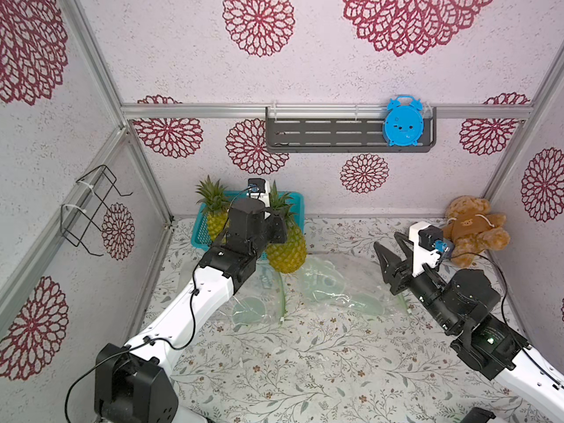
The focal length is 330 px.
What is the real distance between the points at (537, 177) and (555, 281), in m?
0.31
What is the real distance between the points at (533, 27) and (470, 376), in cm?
89.2
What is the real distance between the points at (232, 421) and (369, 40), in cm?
100.0
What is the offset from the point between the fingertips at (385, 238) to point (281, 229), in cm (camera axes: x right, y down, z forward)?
-21.0, -2.1, 6.3
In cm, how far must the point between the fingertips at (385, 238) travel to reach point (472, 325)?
22.7
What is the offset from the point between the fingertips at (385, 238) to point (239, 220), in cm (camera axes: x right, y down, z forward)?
-27.4, -3.1, -7.1
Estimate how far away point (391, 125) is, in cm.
90.0
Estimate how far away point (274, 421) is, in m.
0.80
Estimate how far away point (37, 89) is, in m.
0.67
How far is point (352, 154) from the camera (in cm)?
109.5
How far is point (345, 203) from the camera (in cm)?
124.3
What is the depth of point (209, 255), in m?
0.58
